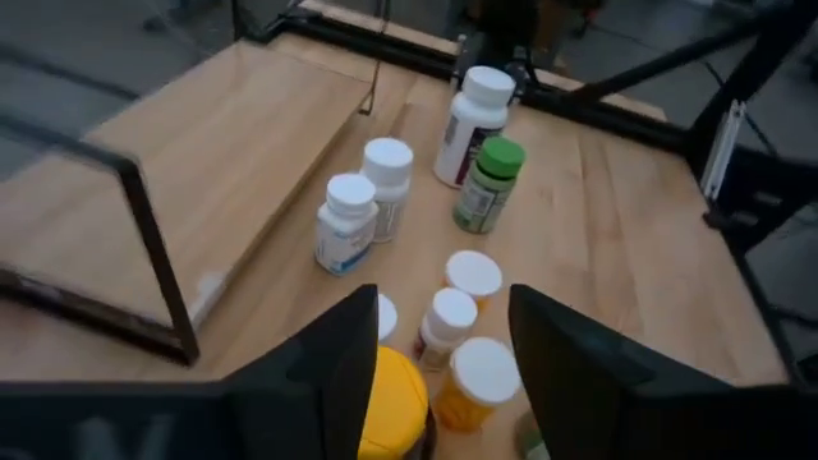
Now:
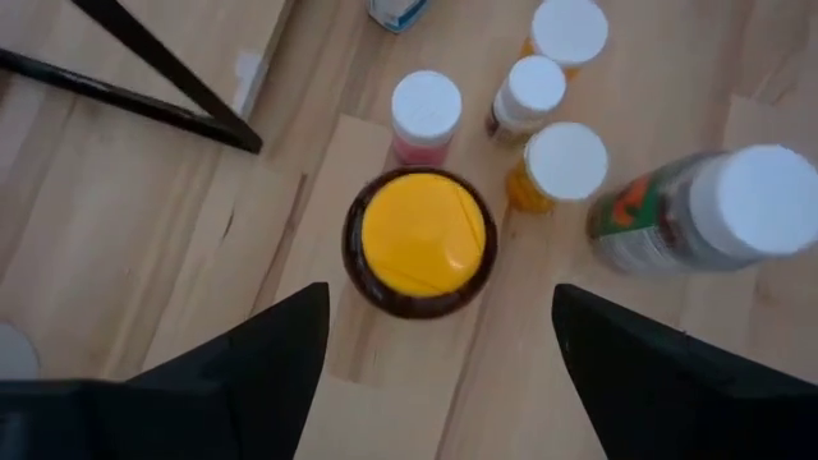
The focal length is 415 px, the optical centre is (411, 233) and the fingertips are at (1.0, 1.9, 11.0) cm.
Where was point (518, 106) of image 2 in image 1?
[442, 324]
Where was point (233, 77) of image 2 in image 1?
[194, 291]
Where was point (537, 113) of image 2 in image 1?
[458, 330]
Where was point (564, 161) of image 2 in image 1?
[486, 366]
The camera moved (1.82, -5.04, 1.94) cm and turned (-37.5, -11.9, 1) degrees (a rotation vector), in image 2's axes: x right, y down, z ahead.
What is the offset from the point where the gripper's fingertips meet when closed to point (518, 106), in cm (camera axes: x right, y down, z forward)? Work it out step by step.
Same point in image 1: (442, 324)
Lens distortion: small
With the camera's turn undone = (442, 324) rotated by (37.5, 11.9, -1) degrees = (540, 34)
Parallax in y = 34 - 106 = -72 px
Pixels from centre = 34 - 233 = -199 px
Depth = (focal length * move down - pixels from centre * move ahead) / parallax = (415 * (-5.04) - (-199) * 1.94) / (-72) = (-2091.6 - (-386.06)) / (-72) = -1705.54 / (-72) = 23.7 cm
Right of the camera = (x - centre x) * depth / focal length = (518 - 411) * 23.7 / 415 = 6.1 cm
Down from the camera = (y - centre y) * depth / focal length = (106 - 233) * 23.7 / 415 = -7.3 cm
From the fingertips = (right, down, depth) - fingertips = (6.1, -7.3, 23.7) - (1.0, 1.9, 11.0) = (5.1, -9.2, 12.7) cm
Between the fingers? no
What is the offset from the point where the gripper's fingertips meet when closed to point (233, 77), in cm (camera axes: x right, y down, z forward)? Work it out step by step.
Same point in image 1: (194, 291)
Lens distortion: small
With the camera's turn undone = (194, 291) rotated by (37.5, 11.9, -1) degrees = (275, 8)
Parallax in y = 8 - 77 = -69 px
Pixels from centre = 8 - 233 = -225 px
Depth = (focal length * move down - pixels from centre * move ahead) / parallax = (415 * (-5.04) - (-225) * 1.94) / (-69) = (-2091.6 - (-436.5)) / (-69) = -1655.1 / (-69) = 24.0 cm
Right of the camera ≈ -10.4 cm
Down from the camera ≈ -9.1 cm
From the fingertips = (right, down, depth) - fingertips = (-10.4, -9.1, 24.0) - (1.0, 1.9, 11.0) = (-11.4, -11.0, 13.0) cm
Between the fingers? no
